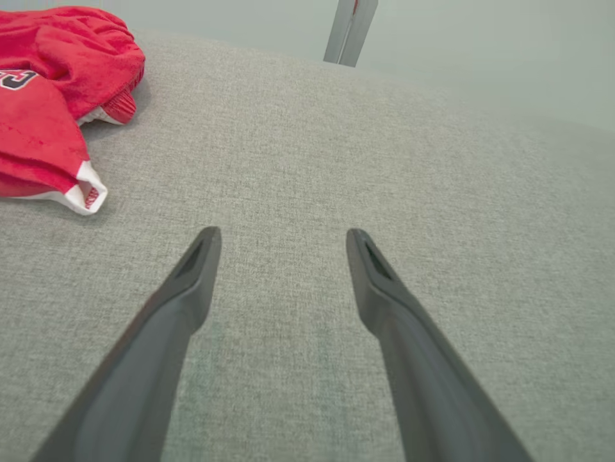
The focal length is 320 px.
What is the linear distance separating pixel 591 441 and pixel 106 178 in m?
0.277

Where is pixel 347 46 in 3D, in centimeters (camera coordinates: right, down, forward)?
(8.4, -38.9, 65.3)

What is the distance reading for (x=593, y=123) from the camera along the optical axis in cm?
81.9

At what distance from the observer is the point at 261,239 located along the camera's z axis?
165mm

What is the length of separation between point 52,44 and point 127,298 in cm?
16.4

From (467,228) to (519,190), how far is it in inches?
3.19

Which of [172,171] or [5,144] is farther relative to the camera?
[172,171]

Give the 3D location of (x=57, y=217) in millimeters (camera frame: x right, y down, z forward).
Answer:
(-125, -7, 142)

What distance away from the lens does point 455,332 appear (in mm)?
164

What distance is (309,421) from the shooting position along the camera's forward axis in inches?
4.92

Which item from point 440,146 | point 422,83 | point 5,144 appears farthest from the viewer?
point 422,83

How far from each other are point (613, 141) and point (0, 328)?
0.617m

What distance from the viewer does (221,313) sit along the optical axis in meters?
0.137

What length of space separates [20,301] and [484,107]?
0.451m

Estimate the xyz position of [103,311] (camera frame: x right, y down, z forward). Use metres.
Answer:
(-0.086, 0.034, 0.124)

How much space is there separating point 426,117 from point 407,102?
0.031 metres

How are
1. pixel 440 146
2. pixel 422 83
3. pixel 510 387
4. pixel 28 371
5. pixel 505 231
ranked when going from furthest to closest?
pixel 422 83 > pixel 440 146 > pixel 505 231 > pixel 510 387 > pixel 28 371

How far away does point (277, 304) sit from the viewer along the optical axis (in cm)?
14.7

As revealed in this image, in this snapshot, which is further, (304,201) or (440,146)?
(440,146)

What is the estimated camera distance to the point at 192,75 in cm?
26.2

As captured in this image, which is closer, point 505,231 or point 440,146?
point 505,231

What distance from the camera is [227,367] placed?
126 mm

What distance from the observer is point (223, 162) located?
0.194 m
